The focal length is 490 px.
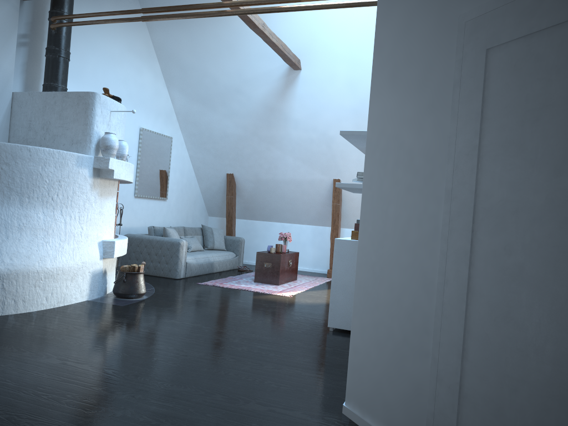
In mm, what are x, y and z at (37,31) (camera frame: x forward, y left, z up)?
(6319, 3160, 2334)

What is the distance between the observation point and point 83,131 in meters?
5.48

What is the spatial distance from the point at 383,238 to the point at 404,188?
0.30 meters

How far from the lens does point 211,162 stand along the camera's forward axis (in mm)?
9904

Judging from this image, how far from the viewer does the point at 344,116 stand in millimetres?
8295

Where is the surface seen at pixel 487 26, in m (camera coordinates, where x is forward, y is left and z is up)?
(2.06, -0.85, 0.78)

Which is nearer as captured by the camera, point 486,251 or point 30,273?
point 486,251

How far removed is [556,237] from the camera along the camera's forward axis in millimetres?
1710

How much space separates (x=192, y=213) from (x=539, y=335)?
29.5ft

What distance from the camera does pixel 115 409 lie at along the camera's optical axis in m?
2.64

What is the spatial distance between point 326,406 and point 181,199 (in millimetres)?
7432

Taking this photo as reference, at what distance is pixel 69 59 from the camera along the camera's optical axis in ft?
20.4

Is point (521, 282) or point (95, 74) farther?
point (95, 74)

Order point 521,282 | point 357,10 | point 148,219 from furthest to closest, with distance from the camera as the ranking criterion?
point 148,219 → point 357,10 → point 521,282

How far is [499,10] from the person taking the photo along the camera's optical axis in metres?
2.01

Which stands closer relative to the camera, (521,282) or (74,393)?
(521,282)

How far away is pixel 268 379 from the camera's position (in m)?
3.32

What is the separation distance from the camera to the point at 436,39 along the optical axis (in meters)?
2.37

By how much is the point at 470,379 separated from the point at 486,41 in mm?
1402

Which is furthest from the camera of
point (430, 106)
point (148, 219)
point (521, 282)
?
point (148, 219)

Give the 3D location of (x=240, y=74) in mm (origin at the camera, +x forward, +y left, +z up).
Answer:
(8412, 745, 2376)

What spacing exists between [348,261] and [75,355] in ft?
8.42

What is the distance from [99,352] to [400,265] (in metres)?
2.36
